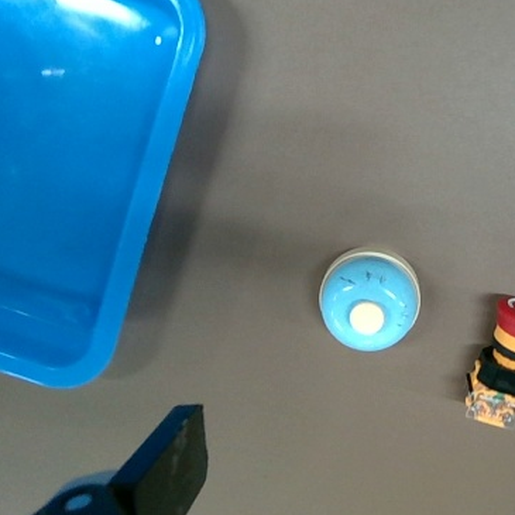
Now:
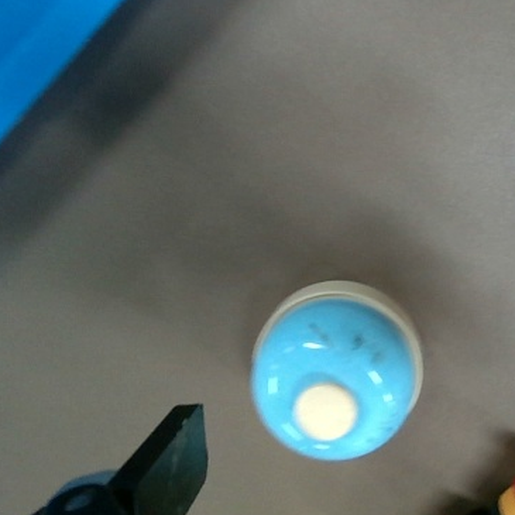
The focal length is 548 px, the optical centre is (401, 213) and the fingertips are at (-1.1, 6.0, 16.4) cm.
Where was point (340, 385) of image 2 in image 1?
[368, 302]
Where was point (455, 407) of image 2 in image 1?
[447, 293]
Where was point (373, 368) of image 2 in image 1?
[382, 286]
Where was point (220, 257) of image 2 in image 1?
[279, 266]
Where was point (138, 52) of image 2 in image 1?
[182, 185]
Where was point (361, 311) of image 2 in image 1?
[365, 259]
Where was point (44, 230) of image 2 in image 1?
[177, 297]
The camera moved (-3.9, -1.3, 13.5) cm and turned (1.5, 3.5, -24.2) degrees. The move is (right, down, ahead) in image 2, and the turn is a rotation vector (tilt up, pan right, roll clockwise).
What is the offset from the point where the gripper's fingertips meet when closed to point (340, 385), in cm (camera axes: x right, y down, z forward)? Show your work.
Match in image 1: (368, 302)
Lens distortion: small
Without the rotation = (368, 302) rotated by (-1.5, -3.5, 24.2) degrees = (298, 288)
Shift in y = 288 - 385 = -97 px
Pixels from centre = 288 - 213 = 75 px
Depth = (focal length * move down - pixels from centre * move ahead) / shift = (548 * (-1.3) - 75 * 13.5) / (-97) = (-712.4 - 1012.5) / (-97) = -1724.9 / (-97) = 17.8 cm
Right of the camera = (x - centre x) * depth / focal length = (340 - 401) * 17.8 / 548 = -2.0 cm
Down from the camera = (y - centre y) * depth / focal length = (385 - 213) * 17.8 / 548 = 5.6 cm
From the fingertips = (right, down, depth) - fingertips = (-2.0, 5.6, 17.8) - (-1.1, 6.0, 16.4) = (-0.9, -0.4, 1.4) cm
Is that point where the fingertips would close? maybe
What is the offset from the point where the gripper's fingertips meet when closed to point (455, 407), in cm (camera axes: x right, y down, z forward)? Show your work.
Match in image 1: (447, 293)
Lens distortion: small
Without the rotation = (447, 293) rotated by (-1.5, -3.5, 24.2) degrees = (375, 312)
Shift in y = 312 - 407 = -95 px
Pixels from centre = 312 - 213 = 99 px
Depth = (focal length * move down - pixels from centre * move ahead) / shift = (548 * (-1.3) - 99 * 13.5) / (-95) = (-712.4 - 1336.5) / (-95) = -2048.9 / (-95) = 21.6 cm
Right of the camera = (x - centre x) * depth / focal length = (455 - 401) * 21.6 / 548 = 2.1 cm
Down from the camera = (y - centre y) * depth / focal length = (407 - 213) * 21.6 / 548 = 7.6 cm
From the fingertips = (right, down, depth) - fingertips = (2.1, 7.6, 21.6) - (-1.1, 6.0, 16.4) = (3.2, 1.6, 5.2) cm
Is that point where the fingertips would close? no
